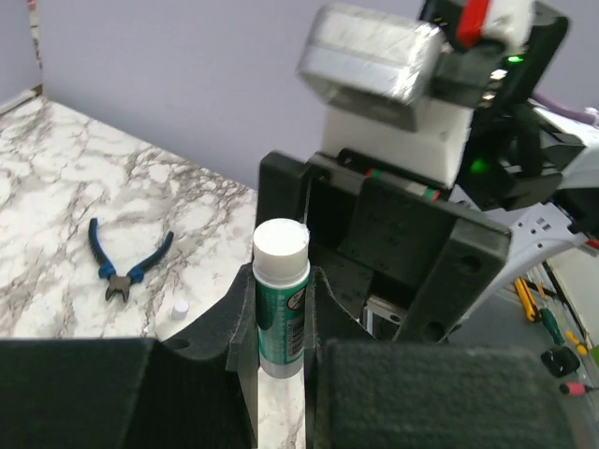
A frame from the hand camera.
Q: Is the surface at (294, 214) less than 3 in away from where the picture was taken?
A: no
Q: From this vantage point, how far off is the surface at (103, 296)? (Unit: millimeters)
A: about 487 mm
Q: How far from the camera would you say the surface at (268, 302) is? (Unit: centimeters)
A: about 10.3 cm
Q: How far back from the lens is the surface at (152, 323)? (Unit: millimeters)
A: about 489 mm
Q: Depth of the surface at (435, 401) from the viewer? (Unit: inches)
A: about 1.2 in
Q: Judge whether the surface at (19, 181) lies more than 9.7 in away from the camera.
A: yes
